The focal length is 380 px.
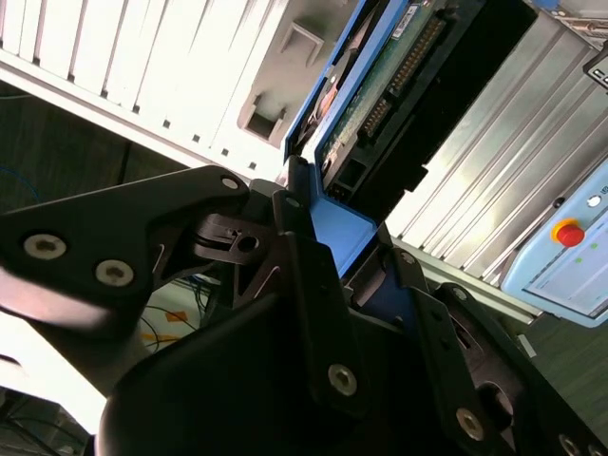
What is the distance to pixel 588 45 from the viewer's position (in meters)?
0.422

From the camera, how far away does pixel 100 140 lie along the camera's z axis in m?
1.342

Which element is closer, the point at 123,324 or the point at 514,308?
the point at 123,324

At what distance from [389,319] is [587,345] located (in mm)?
2329

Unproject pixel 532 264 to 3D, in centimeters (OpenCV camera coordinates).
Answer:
(32.7, 5.5, 53.2)

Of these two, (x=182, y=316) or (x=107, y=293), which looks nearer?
(x=107, y=293)

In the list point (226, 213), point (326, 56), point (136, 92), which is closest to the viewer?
point (226, 213)

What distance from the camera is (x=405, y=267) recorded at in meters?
0.125

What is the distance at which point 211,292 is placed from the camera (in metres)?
1.404

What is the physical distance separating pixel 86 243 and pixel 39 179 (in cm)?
167.9

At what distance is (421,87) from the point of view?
0.383 feet

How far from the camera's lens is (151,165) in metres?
1.388

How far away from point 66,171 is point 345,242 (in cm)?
157.2

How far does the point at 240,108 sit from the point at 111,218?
1.323 feet

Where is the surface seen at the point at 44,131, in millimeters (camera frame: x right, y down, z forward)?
(-928, -339, 1332)

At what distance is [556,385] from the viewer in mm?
2032

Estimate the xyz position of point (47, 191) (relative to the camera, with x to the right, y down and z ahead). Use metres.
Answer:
(-1.003, -0.136, 1.456)

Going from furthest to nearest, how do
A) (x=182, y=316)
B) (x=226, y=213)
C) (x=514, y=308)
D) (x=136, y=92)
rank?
(x=182, y=316) → (x=514, y=308) → (x=136, y=92) → (x=226, y=213)

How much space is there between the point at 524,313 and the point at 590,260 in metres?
0.140

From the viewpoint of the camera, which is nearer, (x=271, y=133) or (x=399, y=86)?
(x=399, y=86)

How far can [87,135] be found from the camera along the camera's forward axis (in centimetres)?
133.3

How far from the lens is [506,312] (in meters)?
0.627

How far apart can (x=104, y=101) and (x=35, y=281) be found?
0.475 metres
